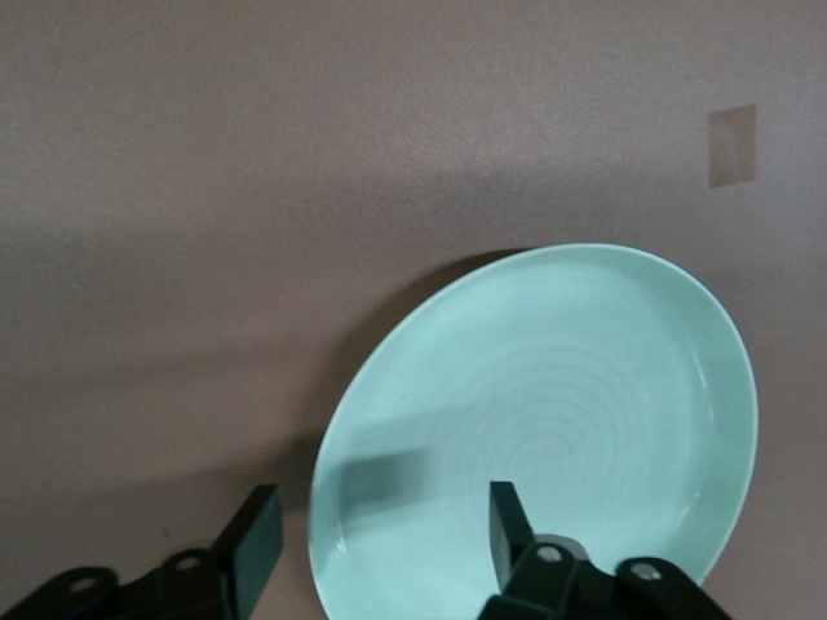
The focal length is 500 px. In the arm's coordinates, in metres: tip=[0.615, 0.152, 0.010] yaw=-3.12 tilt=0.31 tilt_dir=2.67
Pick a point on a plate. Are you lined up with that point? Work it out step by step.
Plate: at (578, 373)
Going straight down, the gripper lands at: (377, 482)
Error right in the picture ~ 0.081 m
Error up in the picture ~ 0.030 m
Picture right, in the arm's axes = (cos(yaw), sin(yaw)) = (cos(-3.12), sin(-3.12)) = (-1.000, -0.022)
Picture up, in the arm's axes = (-sin(yaw), cos(yaw)) = (0.022, -1.000)
Move = error right * picture right + error up * picture up = 0.081 * (-1.000, -0.022) + 0.030 * (0.022, -1.000) = (-0.080, -0.032) m
Goal = tip + move = (0.615, 0.152) + (-0.080, -0.032) = (0.535, 0.120) m
Length of the move = sqrt((-0.080)**2 + (-0.032)**2) = 0.086 m
Lined up (within 0.02 m)? 0.086 >= 0.02, so no
